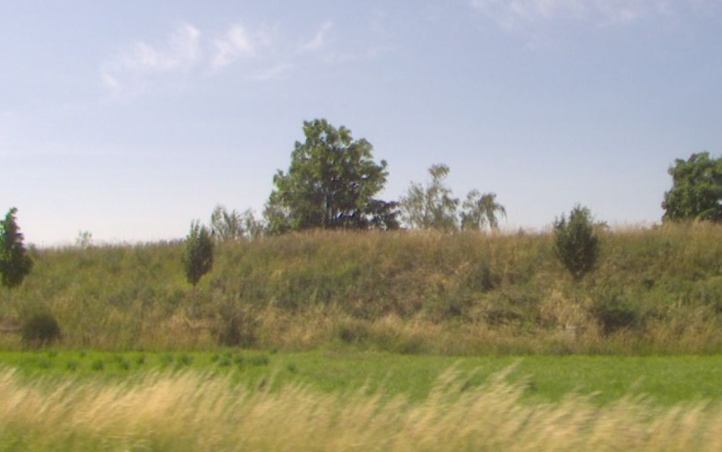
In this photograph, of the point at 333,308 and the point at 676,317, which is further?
the point at 333,308

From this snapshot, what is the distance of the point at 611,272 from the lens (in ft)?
141

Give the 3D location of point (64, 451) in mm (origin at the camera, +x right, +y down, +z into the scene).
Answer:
(-3311, 2414, 9966)

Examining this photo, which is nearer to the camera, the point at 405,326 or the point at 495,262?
the point at 405,326

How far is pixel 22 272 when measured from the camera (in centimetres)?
4707

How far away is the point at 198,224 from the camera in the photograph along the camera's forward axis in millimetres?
44664

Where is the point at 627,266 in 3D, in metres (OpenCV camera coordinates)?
(12.93, 1.90, 43.43)

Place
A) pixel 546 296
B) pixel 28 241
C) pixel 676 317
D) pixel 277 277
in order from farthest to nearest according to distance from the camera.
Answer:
pixel 28 241 → pixel 277 277 → pixel 546 296 → pixel 676 317

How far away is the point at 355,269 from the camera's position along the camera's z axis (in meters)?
46.4

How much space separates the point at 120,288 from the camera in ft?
156

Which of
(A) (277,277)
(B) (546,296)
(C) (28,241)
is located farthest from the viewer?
(C) (28,241)

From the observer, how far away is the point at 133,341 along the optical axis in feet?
142

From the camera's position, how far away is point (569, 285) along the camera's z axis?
141 ft

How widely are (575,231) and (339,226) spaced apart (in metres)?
21.9

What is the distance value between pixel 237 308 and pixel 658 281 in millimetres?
20177

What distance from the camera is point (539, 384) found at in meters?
24.7

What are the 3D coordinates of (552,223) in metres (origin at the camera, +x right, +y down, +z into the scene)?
(8.51, -0.09, 40.19)

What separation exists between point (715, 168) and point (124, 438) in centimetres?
5724

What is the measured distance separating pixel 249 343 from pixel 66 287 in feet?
42.7

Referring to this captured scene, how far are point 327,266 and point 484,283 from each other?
831 cm

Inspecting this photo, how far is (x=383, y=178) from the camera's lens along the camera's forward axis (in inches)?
2340

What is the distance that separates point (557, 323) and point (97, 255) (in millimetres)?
26596

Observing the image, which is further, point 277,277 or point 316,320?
point 277,277
